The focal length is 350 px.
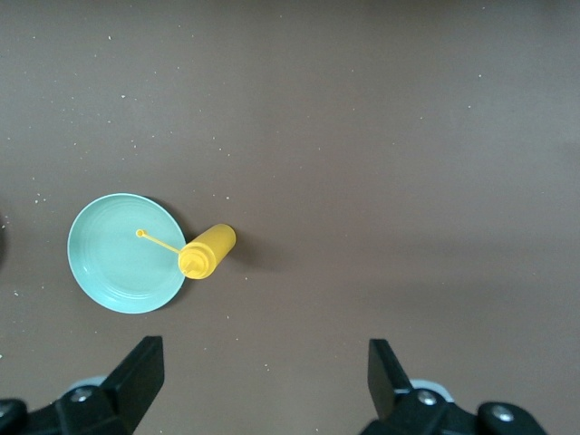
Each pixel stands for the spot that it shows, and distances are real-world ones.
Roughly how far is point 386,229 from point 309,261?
133 mm

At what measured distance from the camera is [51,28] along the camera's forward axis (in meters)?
0.536

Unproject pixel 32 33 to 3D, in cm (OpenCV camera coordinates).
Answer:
(-40.2, -28.8, 53.8)

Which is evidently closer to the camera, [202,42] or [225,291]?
[202,42]

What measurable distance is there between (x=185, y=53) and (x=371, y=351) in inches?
20.96

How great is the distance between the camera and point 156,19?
0.526 meters

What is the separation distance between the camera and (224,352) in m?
0.605

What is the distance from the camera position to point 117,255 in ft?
1.901

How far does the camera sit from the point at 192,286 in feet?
1.932

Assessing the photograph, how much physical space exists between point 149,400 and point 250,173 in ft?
1.447

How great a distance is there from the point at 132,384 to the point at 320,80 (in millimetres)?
497

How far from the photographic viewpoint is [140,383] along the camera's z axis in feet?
0.416

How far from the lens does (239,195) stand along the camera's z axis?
56.0 centimetres

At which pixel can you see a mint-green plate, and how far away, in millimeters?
(127,265), 581 millimeters

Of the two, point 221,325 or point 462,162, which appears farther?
point 221,325

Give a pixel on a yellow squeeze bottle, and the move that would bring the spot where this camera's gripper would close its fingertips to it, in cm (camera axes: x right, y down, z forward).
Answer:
(207, 251), offset (-9.4, -1.9, 27.2)

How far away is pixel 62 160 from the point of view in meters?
0.567

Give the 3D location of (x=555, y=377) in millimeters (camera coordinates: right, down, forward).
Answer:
(440, 264, 580)
